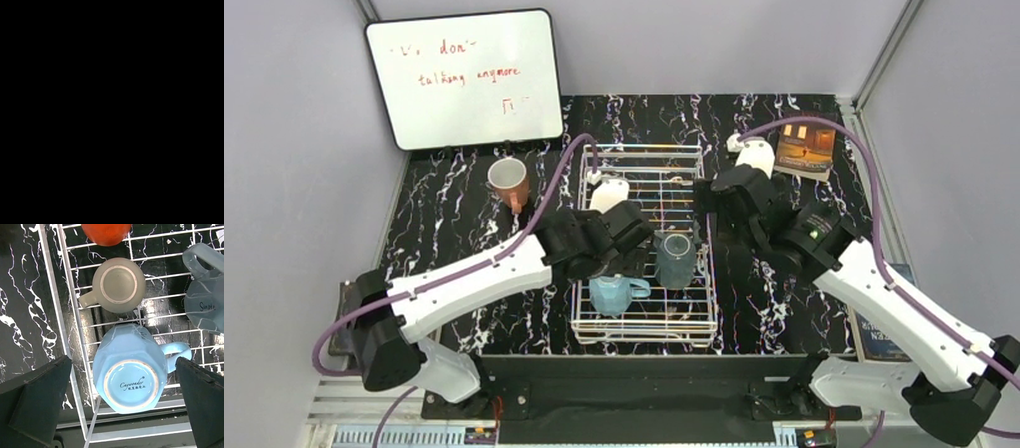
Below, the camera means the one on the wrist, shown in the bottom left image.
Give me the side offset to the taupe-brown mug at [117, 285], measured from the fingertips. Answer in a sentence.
Seen from the wrist camera, the taupe-brown mug at [117, 285] is offset from the fingertips by 0.009 m left.
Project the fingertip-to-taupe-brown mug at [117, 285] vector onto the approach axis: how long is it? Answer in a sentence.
The taupe-brown mug at [117, 285] lies ahead of the gripper tips, along the gripper axis, by 0.087 m.
